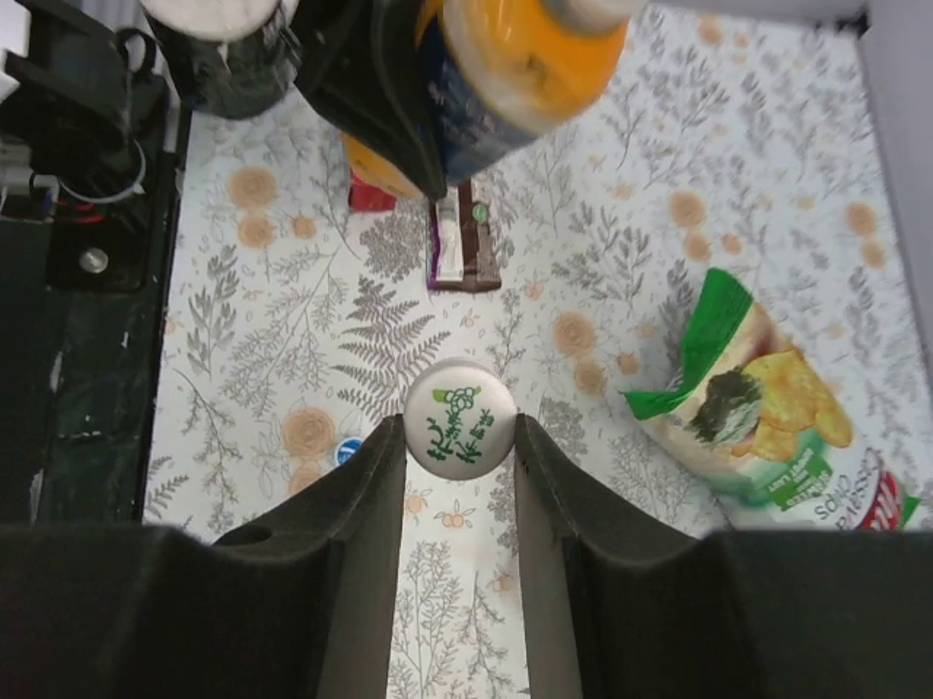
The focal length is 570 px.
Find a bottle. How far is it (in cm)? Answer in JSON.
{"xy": [510, 60], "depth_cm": 16.9}
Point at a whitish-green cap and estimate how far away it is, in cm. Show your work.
Location: (459, 421)
Edge pixels: (460, 358), (460, 481)
Apparent span = 481 − 358 = 123 px
Physical span ≈ 3.2 cm
Distance = focal length × physical span / apparent span = 570 × 3.2 / 123 = 14.8 cm
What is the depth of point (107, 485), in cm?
41.4
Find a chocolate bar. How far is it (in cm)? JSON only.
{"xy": [464, 241], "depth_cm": 48.9}
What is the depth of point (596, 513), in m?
0.085
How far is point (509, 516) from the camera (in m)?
0.457
